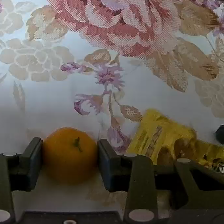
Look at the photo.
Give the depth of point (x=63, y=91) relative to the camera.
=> About 19.2 centimeters
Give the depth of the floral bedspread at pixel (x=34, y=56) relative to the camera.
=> About 20.6 centimeters
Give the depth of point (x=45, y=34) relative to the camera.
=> About 22.1 centimeters
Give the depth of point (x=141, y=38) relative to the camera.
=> About 24.7 centimeters
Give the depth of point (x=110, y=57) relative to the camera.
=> About 22.7 centimeters
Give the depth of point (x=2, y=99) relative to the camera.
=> About 17.2 centimeters
